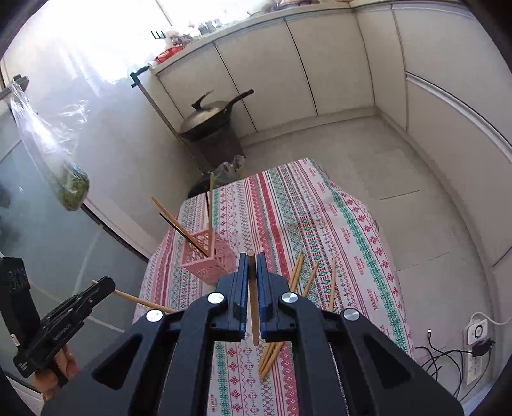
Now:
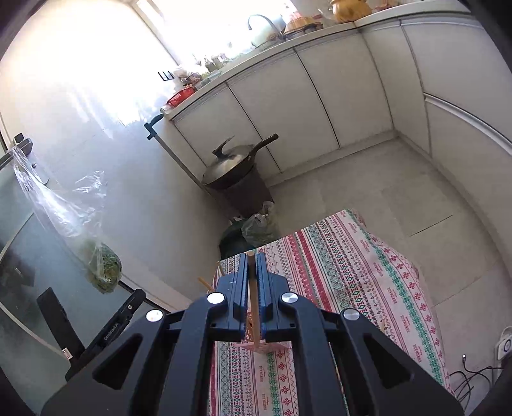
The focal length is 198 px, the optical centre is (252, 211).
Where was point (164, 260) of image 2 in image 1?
[132, 201]
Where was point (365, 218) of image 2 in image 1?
[333, 179]
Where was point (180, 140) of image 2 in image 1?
[162, 93]
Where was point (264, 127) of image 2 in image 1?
[244, 87]
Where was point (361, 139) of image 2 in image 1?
[340, 110]
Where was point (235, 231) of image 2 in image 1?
[205, 181]
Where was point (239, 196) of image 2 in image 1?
[212, 148]
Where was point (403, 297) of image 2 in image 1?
[357, 238]
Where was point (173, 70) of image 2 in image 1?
[166, 31]
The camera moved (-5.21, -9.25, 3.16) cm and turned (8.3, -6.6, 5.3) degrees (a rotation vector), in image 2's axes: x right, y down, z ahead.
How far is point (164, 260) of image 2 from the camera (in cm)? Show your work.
Same point in image 1: (132, 201)
Lens distortion: too large to triangulate
Depth by eye ~ 71.1 cm
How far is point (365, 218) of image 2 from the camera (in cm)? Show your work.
Same point in image 1: (333, 179)
Lens distortion: too large to triangulate
Depth by eye ~ 77.7 cm
